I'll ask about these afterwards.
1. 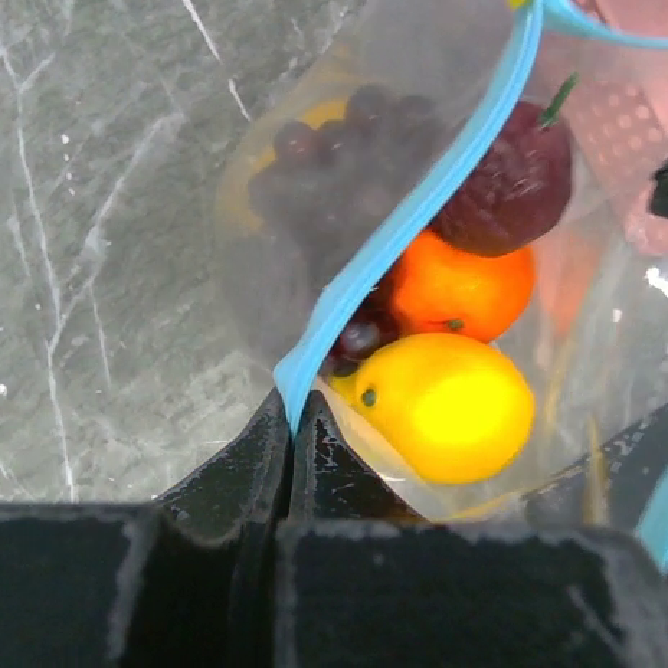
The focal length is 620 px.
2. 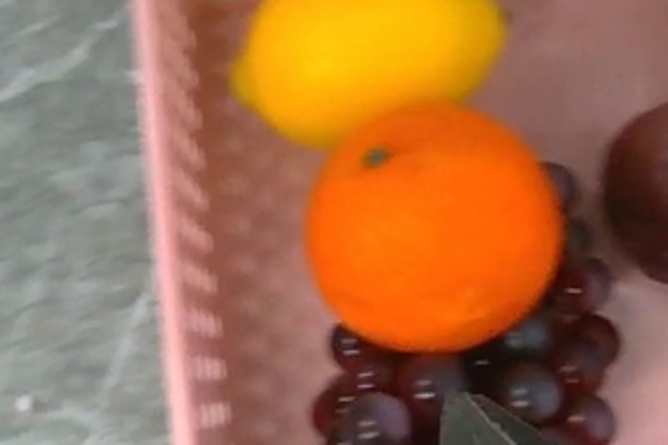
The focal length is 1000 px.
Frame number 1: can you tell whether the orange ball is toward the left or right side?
Right
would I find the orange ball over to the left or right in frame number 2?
Right
